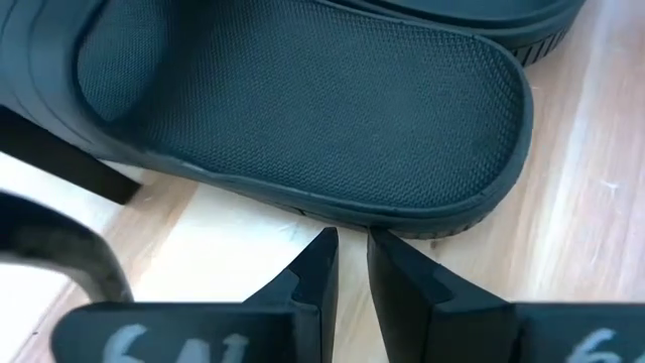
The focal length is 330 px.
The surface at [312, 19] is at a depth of 5.2 inches.
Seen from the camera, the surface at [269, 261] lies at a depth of 4.8 inches.
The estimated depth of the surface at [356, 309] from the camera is 4.5 inches.
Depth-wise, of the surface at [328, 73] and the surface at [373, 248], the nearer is the surface at [373, 248].
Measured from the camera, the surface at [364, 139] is 4.5 inches away.
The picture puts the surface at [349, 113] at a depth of 4.6 inches.
